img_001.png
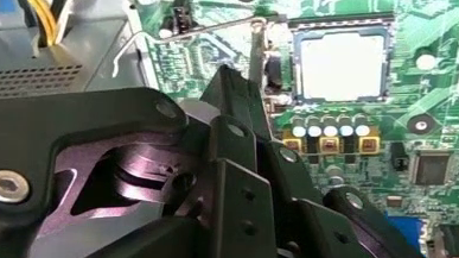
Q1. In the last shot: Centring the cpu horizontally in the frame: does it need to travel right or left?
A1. Left.

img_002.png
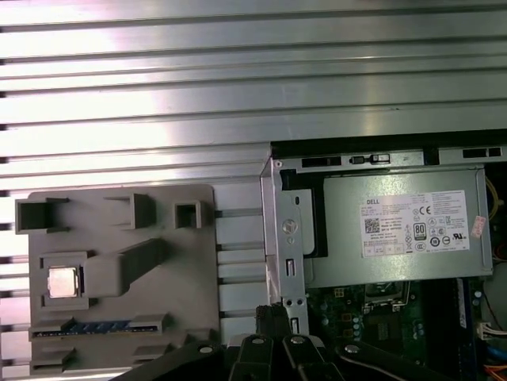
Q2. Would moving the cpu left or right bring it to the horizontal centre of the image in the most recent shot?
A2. Right.

